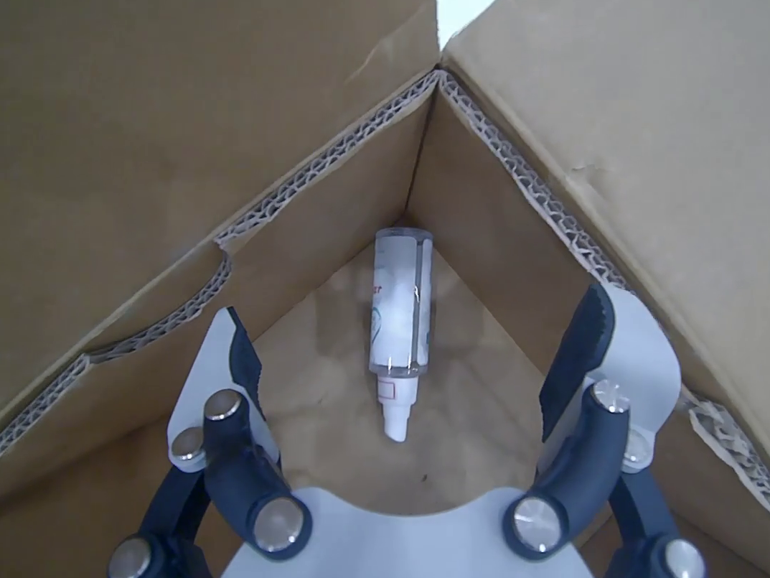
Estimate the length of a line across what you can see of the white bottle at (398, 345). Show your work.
True size ≈ 13.9 cm
Endpoints: (394, 440), (404, 228)
Size in pixels = √((404 − 394)² + (440 − 228)²) = 212 px
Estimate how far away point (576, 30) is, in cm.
10.7
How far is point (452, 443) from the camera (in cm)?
24.9
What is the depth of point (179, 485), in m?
0.075
